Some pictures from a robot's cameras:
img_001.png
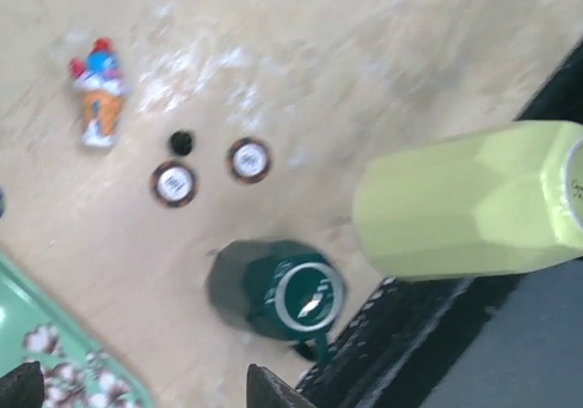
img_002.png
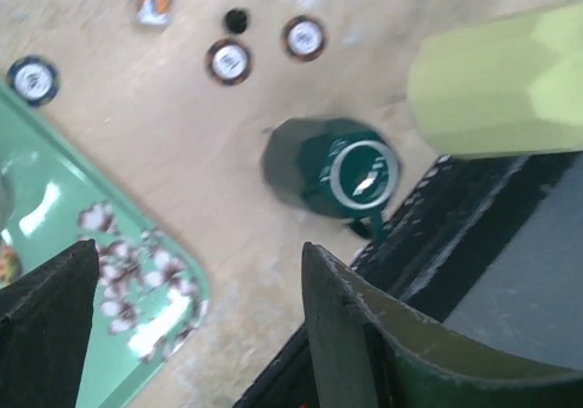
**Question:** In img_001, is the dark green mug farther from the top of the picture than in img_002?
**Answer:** yes

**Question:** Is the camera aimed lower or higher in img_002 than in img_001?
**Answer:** lower

